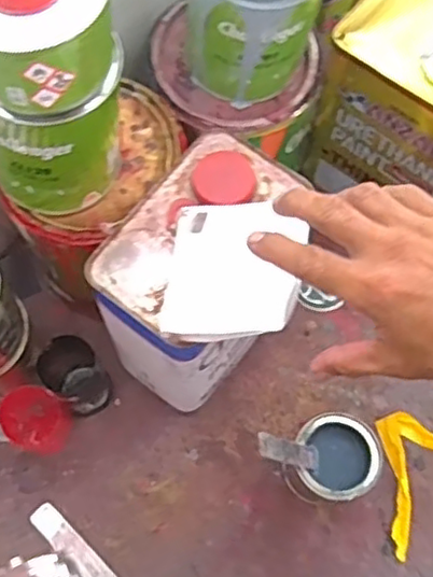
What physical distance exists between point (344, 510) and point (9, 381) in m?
0.36

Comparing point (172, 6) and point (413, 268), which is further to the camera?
point (172, 6)

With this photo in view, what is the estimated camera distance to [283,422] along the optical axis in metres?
0.73

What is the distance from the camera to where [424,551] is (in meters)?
0.69

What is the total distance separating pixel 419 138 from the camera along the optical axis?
62.1cm

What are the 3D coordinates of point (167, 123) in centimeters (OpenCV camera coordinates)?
(-4.3, -14.3, 61.5)

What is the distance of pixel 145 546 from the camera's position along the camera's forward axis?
683 mm

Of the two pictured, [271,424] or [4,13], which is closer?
[4,13]

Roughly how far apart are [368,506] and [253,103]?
40.5cm

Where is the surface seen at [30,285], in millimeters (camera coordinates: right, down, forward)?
(-208, -3, 775)

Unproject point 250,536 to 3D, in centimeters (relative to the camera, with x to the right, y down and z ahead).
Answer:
(3.3, 24.4, 68.8)

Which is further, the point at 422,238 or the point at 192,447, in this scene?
the point at 192,447

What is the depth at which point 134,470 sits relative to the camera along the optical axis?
70.4 centimetres

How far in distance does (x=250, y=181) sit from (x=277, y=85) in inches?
5.49

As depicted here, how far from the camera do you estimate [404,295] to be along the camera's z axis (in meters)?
0.39

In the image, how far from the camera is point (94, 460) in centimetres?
70.4

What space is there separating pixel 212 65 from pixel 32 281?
12.51 inches

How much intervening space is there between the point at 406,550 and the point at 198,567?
0.664ft

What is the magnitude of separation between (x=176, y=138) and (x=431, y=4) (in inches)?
9.56

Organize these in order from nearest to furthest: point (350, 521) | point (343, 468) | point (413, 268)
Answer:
point (413, 268) → point (343, 468) → point (350, 521)

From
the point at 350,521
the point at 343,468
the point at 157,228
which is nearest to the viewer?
the point at 157,228

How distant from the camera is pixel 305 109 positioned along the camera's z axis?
66.3cm

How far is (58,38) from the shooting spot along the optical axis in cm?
41.6
